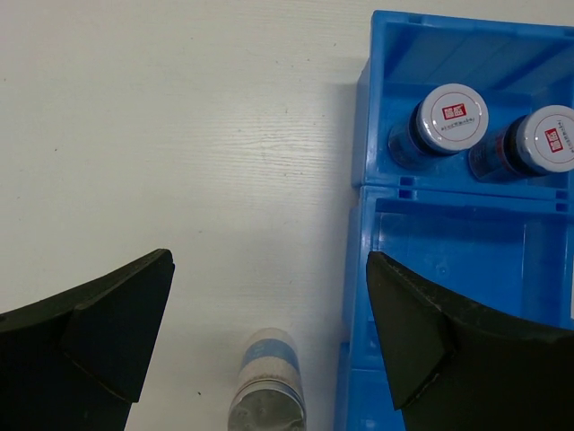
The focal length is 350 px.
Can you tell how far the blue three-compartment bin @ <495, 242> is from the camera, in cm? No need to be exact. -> I'd estimate 40 centimetres.
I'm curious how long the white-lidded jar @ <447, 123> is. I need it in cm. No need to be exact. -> around 10 centimetres
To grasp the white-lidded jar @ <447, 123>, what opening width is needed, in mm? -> I'd put it at 55 millimetres.
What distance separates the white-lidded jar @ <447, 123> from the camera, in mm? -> I'd say 309 millimetres.
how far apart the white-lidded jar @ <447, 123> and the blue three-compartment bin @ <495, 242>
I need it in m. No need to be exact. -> Straight line: 0.18 metres.
